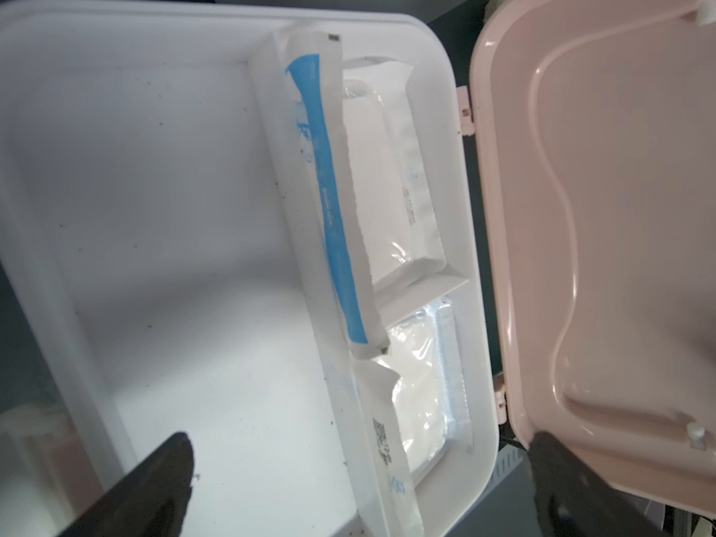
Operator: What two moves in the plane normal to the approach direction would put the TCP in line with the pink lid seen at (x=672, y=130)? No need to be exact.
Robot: 14 centimetres right and 7 centimetres up, roughly.
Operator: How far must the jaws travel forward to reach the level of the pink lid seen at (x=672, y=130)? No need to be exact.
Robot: That'd be 10 centimetres.
